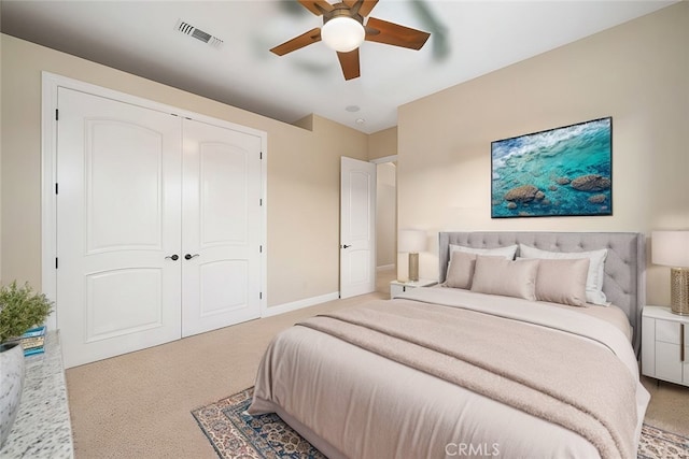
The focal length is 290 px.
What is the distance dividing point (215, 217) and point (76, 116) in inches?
56.3

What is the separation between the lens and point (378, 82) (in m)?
3.33

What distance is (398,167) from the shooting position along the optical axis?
3.97m

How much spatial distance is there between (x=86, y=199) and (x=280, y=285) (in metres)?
2.24

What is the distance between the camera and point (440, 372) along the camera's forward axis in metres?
1.17

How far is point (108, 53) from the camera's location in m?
2.77

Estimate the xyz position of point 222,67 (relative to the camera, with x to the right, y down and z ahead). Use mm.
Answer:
(-1277, -1699, 3023)

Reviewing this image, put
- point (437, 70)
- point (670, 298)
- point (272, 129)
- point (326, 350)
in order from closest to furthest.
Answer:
point (326, 350)
point (670, 298)
point (437, 70)
point (272, 129)

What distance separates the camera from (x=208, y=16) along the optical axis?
7.53ft

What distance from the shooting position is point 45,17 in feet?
7.50

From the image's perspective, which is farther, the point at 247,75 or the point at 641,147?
the point at 247,75

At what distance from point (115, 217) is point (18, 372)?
209 cm

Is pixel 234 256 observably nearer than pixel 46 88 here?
No

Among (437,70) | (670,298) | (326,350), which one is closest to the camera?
(326,350)

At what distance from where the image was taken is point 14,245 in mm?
2191

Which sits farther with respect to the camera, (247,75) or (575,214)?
(247,75)

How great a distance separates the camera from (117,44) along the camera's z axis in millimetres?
2633

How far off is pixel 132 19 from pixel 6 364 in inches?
104

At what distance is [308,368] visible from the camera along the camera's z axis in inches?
58.7

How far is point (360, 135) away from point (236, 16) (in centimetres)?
296

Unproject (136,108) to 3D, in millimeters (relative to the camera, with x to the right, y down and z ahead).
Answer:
(-1978, -1155, 2746)

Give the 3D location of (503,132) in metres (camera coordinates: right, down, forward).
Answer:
(1.69, -1.03, 3.07)

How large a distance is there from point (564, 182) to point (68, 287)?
4445mm
